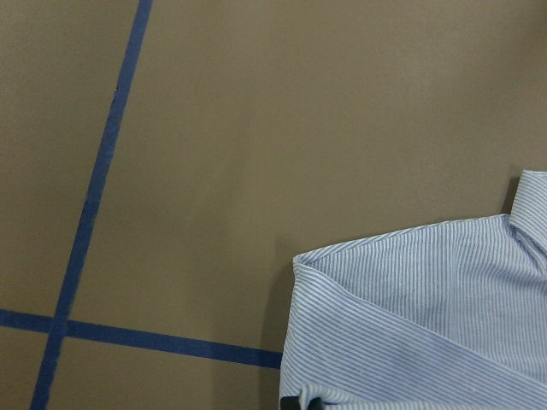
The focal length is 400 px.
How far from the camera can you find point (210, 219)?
0.871 feet

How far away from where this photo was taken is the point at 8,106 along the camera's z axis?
10.65 inches

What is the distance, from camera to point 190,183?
269 mm

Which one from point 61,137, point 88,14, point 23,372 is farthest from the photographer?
point 88,14

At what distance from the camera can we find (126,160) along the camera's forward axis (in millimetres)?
269

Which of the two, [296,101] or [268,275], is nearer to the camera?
[268,275]

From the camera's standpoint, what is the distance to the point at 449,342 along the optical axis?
0.825 feet

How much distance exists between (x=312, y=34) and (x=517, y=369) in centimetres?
27.2

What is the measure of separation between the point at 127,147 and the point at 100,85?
5.1cm

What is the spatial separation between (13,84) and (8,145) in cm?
4.5

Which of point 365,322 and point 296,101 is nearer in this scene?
point 365,322

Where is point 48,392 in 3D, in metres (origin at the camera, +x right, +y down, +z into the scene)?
(-0.135, 0.111, 0.236)

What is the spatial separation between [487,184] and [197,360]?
233mm

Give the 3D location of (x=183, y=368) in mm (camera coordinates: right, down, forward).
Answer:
(-56, 99, 245)

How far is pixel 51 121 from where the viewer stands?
0.885 ft

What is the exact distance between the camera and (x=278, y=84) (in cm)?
28.9

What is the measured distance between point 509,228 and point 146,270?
0.250 m

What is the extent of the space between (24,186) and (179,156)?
0.102 meters

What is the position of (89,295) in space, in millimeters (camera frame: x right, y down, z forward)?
(-116, 56, 249)

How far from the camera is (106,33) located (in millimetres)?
288

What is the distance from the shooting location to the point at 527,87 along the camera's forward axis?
0.999 ft

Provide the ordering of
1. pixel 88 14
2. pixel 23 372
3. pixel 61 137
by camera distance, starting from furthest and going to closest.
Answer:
pixel 88 14
pixel 61 137
pixel 23 372
